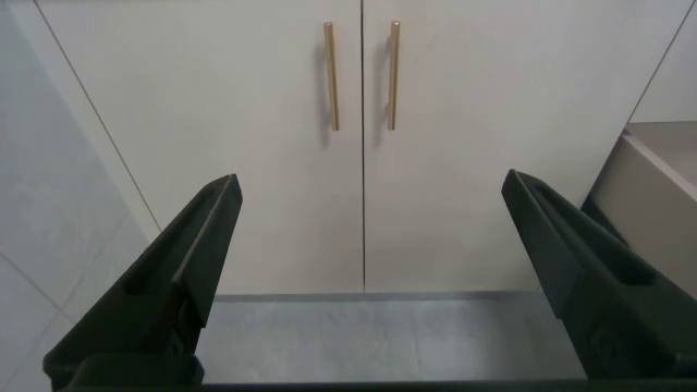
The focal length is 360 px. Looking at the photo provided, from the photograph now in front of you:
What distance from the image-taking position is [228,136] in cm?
54.6

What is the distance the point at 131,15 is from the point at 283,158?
0.880ft

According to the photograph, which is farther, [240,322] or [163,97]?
[240,322]

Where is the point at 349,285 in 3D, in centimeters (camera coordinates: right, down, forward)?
(0.9, 19.8, 80.5)

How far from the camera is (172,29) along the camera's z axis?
44.1 centimetres

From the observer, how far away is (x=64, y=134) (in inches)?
20.13

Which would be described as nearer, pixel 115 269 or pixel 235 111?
pixel 235 111

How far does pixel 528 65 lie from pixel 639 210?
293mm

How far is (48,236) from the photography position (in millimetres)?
487

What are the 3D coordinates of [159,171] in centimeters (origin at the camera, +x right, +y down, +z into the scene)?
(-31.1, -4.5, 59.2)

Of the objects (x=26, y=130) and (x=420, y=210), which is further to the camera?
(x=420, y=210)

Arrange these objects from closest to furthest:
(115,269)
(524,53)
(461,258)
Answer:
(524,53)
(115,269)
(461,258)

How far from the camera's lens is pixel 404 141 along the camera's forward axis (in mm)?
551

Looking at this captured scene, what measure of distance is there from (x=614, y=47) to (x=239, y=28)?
0.482 m

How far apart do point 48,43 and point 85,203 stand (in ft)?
0.751

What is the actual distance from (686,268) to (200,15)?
701mm

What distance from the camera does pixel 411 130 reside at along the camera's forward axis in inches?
21.15

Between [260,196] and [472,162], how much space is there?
364mm

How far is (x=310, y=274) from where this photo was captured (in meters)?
0.778

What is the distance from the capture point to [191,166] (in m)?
0.585

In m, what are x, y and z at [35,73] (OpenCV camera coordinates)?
(-0.412, -0.166, 0.469)

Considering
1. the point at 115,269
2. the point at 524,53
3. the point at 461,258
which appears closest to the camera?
the point at 524,53

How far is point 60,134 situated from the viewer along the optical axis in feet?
1.659
